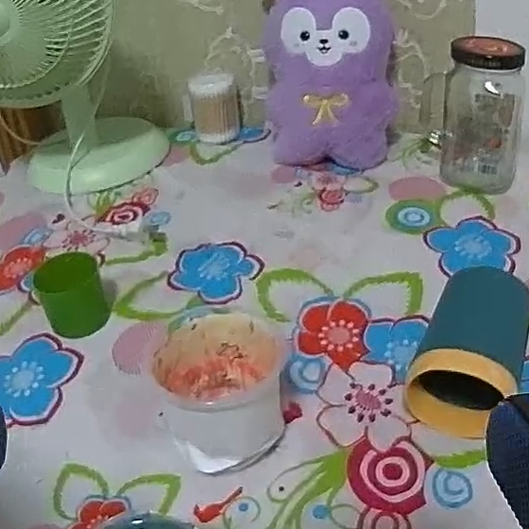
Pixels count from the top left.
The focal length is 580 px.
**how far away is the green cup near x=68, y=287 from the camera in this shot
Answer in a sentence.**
The photo places the green cup near x=68, y=287 at a depth of 445 mm.

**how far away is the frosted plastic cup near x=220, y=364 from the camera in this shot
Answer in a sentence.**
The photo places the frosted plastic cup near x=220, y=364 at a depth of 346 mm.

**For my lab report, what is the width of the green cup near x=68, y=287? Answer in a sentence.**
Width-wise, the green cup near x=68, y=287 comes in at 48 mm.

